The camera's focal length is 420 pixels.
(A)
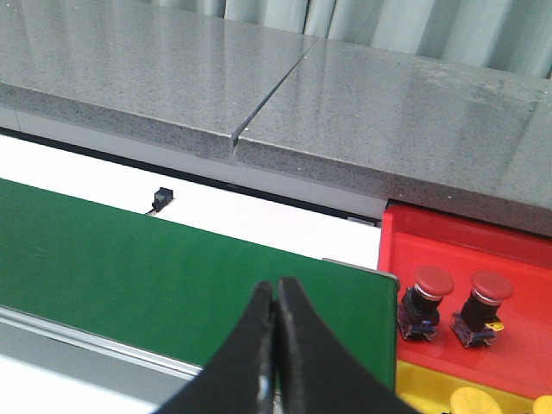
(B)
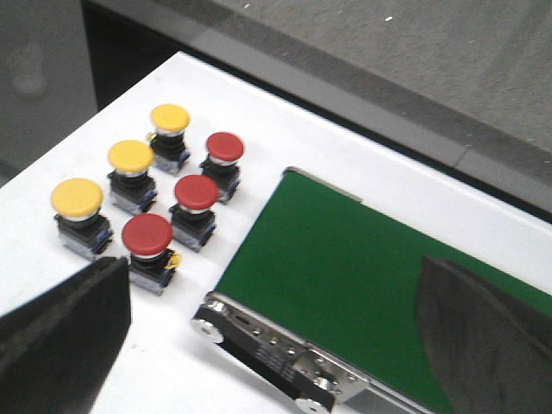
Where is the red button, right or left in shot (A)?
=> right
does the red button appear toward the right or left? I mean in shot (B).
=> left
